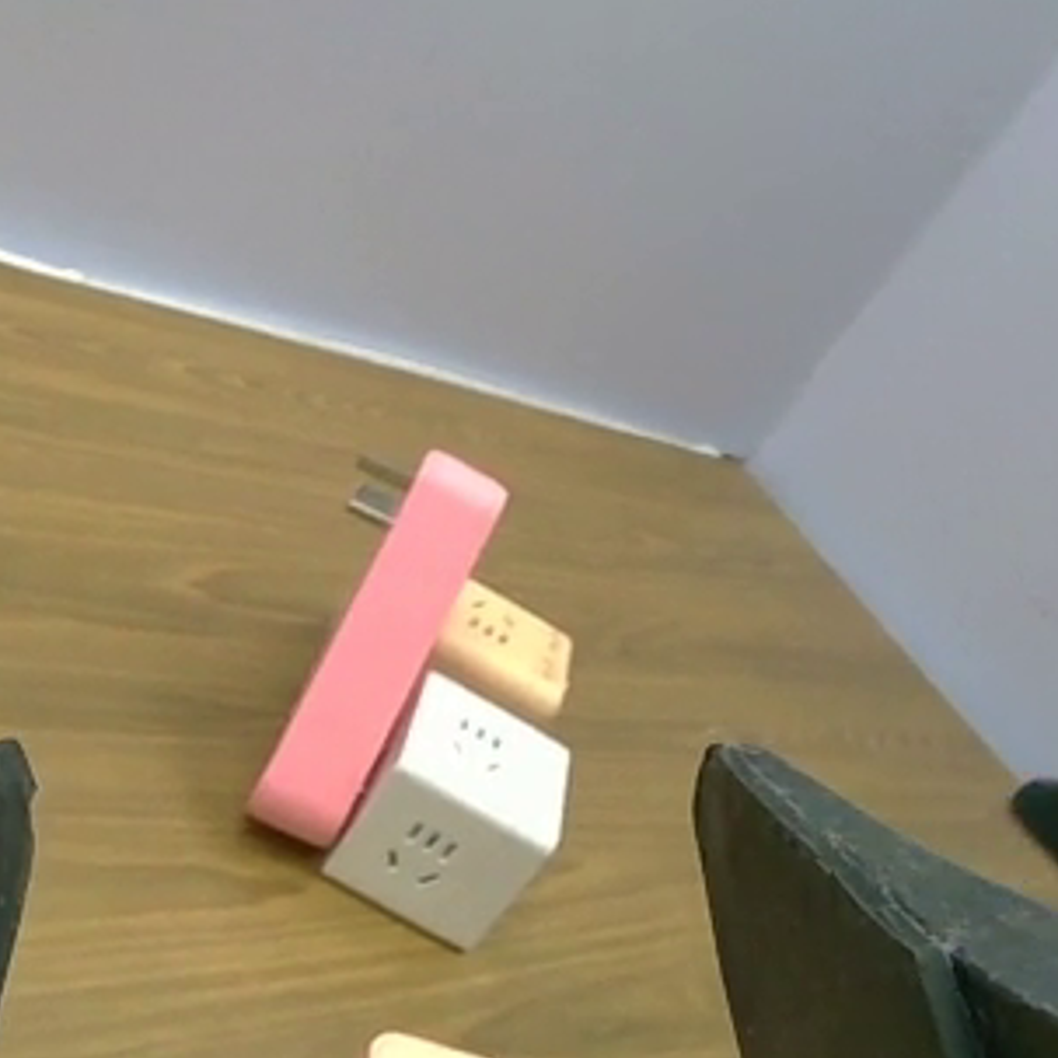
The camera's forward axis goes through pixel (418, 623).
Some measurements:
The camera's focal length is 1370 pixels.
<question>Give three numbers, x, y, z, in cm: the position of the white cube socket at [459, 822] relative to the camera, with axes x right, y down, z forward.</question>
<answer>(1.3, 6.3, 43.7)</answer>
